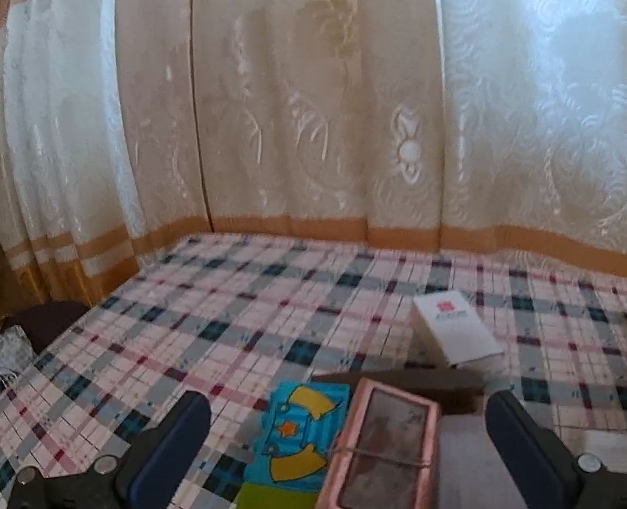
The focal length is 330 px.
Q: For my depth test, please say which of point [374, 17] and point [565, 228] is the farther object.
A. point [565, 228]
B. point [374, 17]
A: A
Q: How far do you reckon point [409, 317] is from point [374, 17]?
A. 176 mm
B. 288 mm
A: B
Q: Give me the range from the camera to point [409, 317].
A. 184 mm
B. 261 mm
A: B
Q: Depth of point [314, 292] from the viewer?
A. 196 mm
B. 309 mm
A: B
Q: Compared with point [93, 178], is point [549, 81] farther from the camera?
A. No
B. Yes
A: A
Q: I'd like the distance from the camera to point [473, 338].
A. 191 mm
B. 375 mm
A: A
